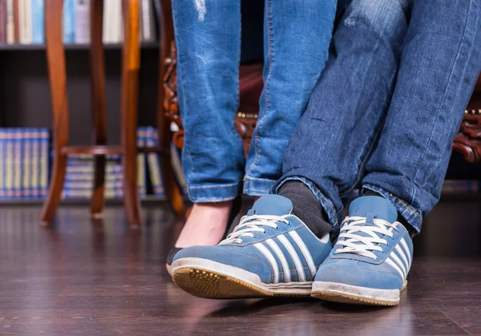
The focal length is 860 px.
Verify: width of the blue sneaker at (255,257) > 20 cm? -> No
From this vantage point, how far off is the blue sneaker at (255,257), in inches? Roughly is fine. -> Around 46 in
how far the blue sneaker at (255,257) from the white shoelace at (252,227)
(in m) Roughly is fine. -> Around 0.06 m
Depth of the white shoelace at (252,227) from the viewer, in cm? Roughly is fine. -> Around 121 cm
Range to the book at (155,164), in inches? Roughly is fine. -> Around 119 in
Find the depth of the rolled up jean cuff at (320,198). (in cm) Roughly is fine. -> Around 126 cm
